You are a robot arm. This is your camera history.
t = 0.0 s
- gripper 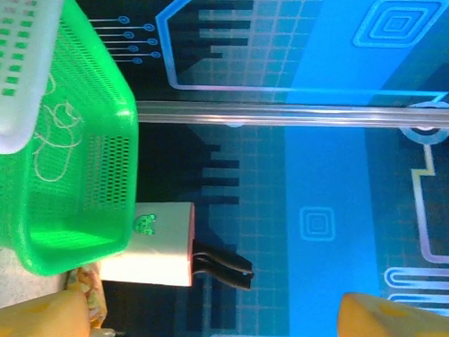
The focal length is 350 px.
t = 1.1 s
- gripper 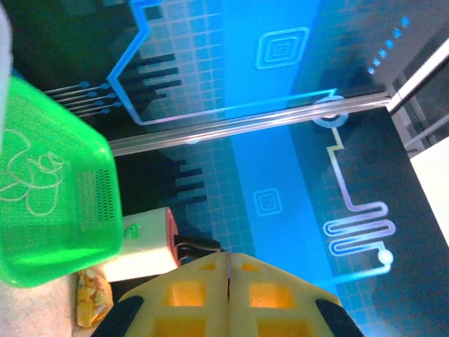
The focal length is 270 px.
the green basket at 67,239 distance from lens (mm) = 558
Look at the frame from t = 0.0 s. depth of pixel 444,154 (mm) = 833
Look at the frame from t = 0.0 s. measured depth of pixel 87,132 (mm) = 603
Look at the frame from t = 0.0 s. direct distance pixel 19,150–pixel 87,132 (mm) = 387
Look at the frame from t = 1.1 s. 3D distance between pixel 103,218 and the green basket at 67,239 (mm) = 86
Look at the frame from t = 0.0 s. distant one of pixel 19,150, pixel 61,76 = pixel 61,76
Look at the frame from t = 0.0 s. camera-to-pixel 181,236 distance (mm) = 598
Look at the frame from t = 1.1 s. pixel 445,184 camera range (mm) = 2044
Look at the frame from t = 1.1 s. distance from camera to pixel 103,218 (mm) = 621
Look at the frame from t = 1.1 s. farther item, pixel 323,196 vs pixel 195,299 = pixel 323,196
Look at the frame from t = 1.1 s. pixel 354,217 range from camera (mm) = 781
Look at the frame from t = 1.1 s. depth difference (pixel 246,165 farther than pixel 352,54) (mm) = 158
